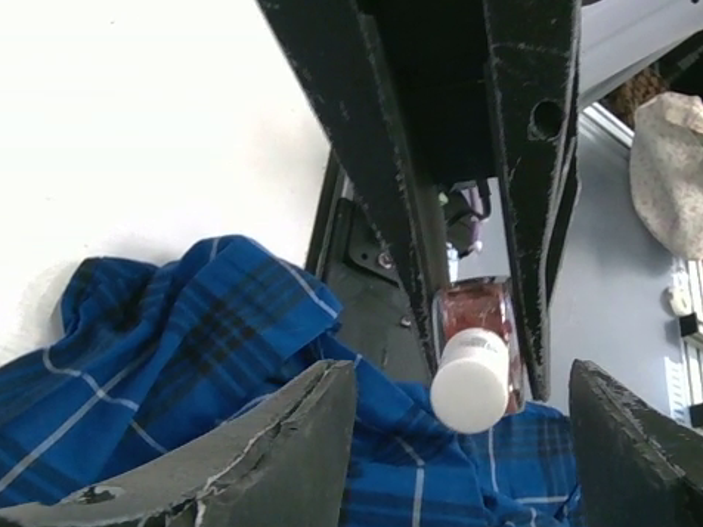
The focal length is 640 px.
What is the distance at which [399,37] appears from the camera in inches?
6.42

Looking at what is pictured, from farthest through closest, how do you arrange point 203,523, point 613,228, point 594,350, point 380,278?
point 613,228 > point 594,350 > point 380,278 > point 203,523

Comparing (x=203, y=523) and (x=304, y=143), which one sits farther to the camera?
(x=304, y=143)

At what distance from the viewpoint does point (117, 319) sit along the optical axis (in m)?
0.391

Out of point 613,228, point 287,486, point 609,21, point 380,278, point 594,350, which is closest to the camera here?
point 287,486

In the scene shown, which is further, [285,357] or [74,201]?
[74,201]

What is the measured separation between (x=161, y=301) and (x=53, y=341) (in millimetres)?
65

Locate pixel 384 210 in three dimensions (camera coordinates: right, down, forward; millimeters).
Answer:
(9, -14, 168)

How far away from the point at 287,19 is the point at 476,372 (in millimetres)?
86

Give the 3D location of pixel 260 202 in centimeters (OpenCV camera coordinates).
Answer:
(-6.5, -4.5, 50.7)

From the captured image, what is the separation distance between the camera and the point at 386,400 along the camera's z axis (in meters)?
0.385

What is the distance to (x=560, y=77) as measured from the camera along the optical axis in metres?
0.143

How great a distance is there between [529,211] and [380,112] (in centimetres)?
4.4

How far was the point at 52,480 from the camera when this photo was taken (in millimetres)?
324

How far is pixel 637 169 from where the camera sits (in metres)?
0.828

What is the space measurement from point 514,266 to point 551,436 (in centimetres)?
41.8

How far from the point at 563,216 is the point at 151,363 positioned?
247 mm

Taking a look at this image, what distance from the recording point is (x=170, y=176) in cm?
47.6

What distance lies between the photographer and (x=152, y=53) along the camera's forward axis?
0.509 m

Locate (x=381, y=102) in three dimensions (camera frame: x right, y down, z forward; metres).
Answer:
(0.008, -0.038, 0.155)

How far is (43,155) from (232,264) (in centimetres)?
13.9

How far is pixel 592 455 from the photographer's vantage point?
0.372ft

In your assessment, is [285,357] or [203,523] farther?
[285,357]
